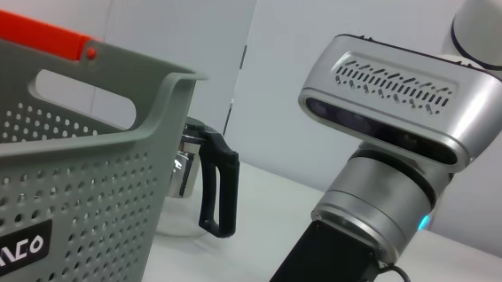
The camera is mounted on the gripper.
I'd like the real length of the black loop handle seen at x=215, y=152, please. Use cm.
11.0 cm
